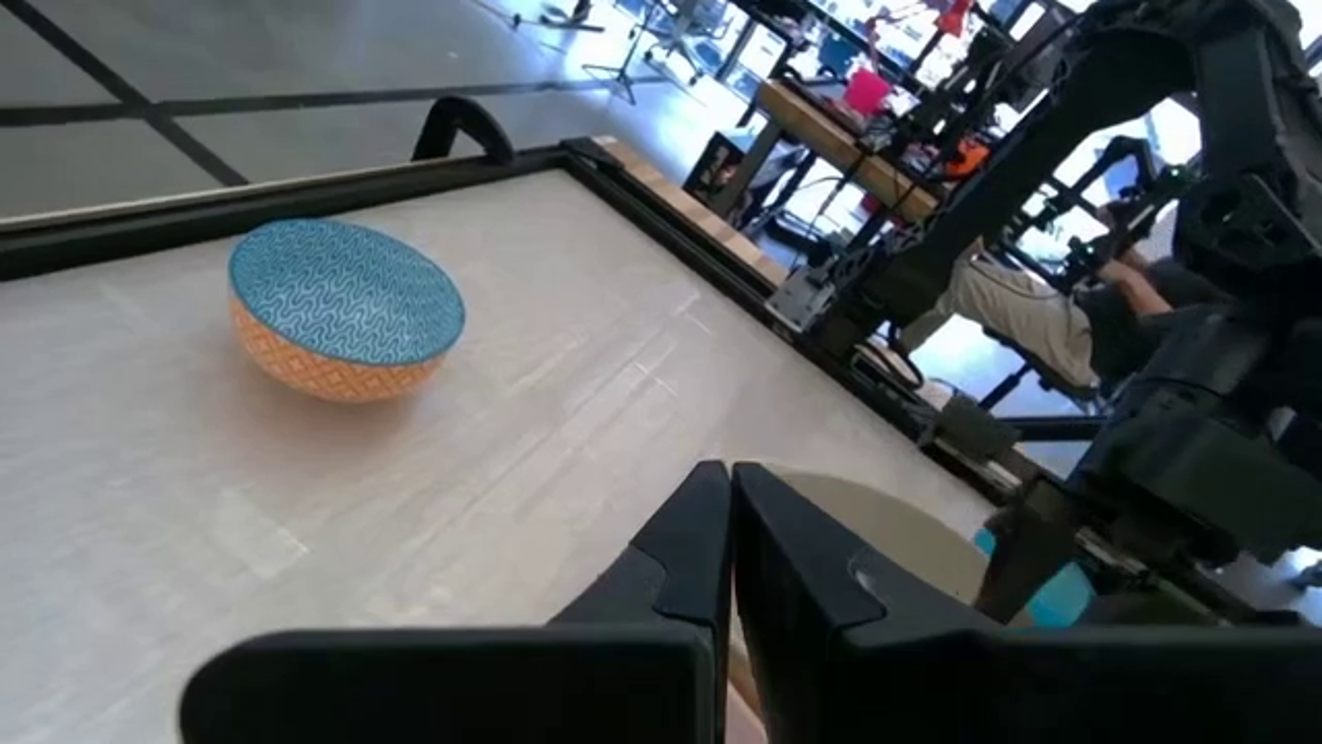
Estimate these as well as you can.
Measured across, the light blue bowl at column 348, row 311 comes to 0.12 m.
The z-distance from the camera to the light blue bowl at column 348, row 311 is 0.38 m.
